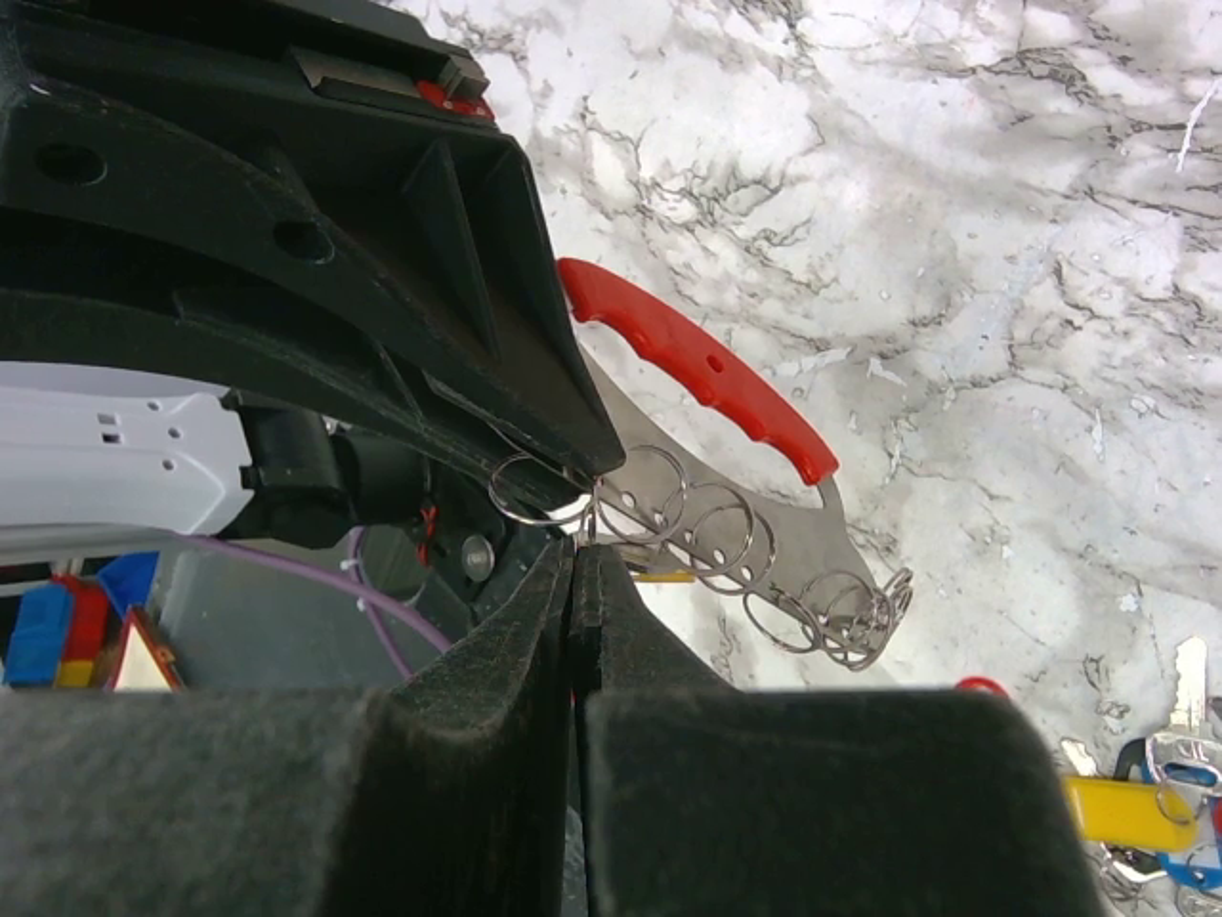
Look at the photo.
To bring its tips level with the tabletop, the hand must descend 22.0 centimetres.
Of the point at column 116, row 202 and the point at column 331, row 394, the point at column 116, row 202 is higher.
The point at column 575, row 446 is 21.1 centimetres above the tabletop.
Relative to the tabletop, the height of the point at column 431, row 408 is 23.1 centimetres.
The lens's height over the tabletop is 33.2 centimetres.
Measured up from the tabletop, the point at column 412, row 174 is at 23.4 centimetres.
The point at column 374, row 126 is 24.9 centimetres above the tabletop.
